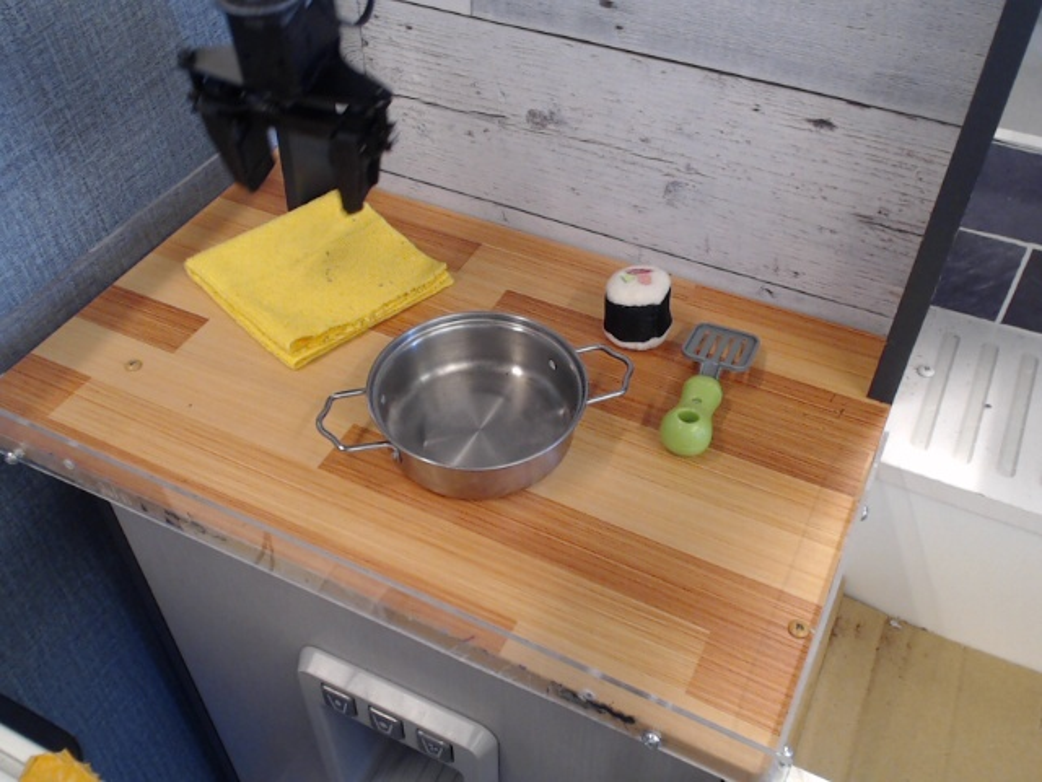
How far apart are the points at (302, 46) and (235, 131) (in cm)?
6.4
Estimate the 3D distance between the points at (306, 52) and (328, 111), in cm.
3.2
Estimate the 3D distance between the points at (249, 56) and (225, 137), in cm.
5.3
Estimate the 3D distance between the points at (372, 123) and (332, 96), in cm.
2.3
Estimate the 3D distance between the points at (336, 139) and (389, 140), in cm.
2.4
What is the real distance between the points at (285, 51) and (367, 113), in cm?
4.5
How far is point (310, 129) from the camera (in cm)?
45.7
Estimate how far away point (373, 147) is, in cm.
45.4
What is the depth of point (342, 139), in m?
0.443
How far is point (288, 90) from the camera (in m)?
0.433
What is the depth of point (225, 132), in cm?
46.2
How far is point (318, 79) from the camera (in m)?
0.440
